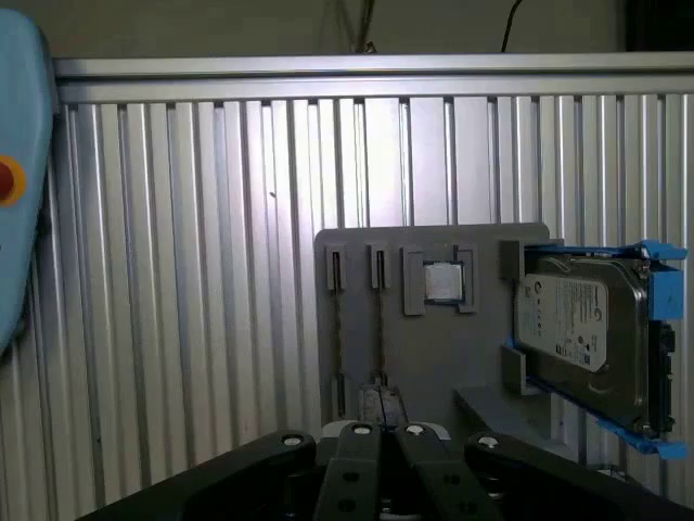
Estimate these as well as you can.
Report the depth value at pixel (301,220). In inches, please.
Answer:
14.6 in
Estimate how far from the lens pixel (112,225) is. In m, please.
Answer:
0.360 m
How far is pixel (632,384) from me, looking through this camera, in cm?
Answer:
23.9 cm
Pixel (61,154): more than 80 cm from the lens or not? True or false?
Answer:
False
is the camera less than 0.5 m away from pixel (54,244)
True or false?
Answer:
True
